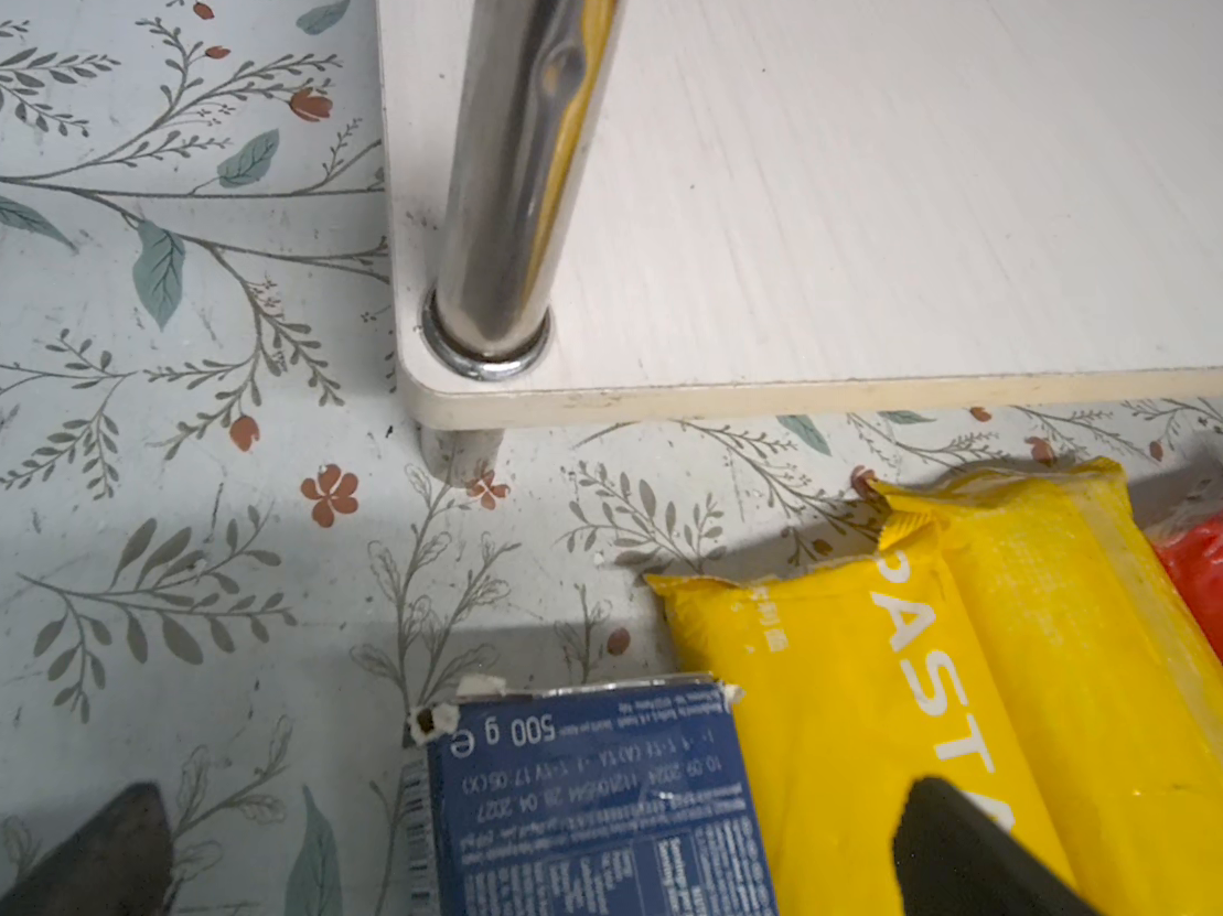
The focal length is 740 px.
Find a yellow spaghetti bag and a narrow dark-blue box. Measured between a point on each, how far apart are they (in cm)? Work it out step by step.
Yellow spaghetti bag: pixel (1198, 850), depth ≈ 18.1 cm
Narrow dark-blue box: pixel (594, 896), depth ≈ 14.9 cm
Offset in the image plane ≈ 15.1 cm
Depth offset = 18.1 - 14.9 = 3.2 cm
Total distance = sqrt(offset in the image plane^2 + depth offset^2) = sqrt(15.1^2 + 3.2^2) = 15.4 cm
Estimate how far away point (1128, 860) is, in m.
0.180
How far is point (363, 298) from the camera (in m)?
0.246
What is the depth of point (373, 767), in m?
0.182
